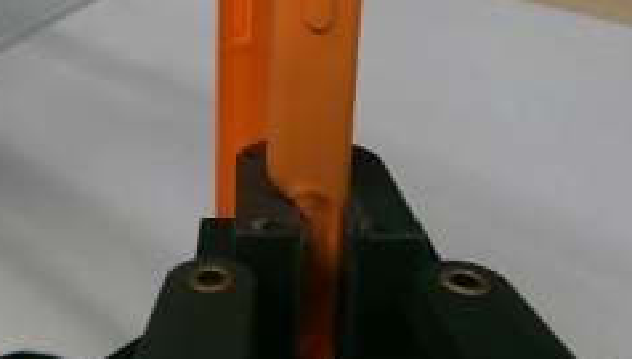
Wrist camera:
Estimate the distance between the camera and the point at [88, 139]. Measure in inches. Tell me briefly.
Close to 10.8 inches.
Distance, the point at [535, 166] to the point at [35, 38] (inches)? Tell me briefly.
Around 11.5 inches.
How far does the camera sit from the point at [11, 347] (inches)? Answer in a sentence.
I'd estimate 7.7 inches.
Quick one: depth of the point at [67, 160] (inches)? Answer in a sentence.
I'd say 10.4 inches.
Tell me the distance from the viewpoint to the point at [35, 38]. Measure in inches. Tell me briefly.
Somewhere near 13.4 inches.
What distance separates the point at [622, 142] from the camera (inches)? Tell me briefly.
Depth: 11.1 inches.
